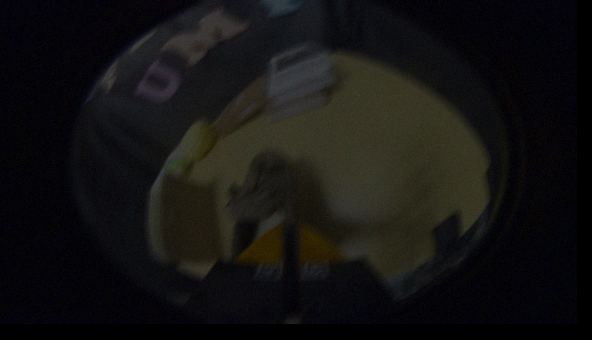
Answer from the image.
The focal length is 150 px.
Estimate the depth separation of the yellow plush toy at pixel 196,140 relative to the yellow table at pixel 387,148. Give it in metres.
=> approximately 0.246 m
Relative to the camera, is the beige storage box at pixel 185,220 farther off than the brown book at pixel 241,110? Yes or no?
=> no
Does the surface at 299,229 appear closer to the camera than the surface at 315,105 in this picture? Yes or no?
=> yes
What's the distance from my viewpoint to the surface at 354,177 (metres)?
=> approximately 0.231 m
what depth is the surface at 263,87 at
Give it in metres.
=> approximately 0.364 m
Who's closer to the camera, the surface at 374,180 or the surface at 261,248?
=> the surface at 261,248
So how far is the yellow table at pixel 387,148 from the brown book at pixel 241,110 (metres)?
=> approximately 0.400 m
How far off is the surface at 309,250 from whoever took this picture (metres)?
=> approximately 0.093 m
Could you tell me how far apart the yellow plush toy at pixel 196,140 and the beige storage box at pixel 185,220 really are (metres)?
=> approximately 0.346 m
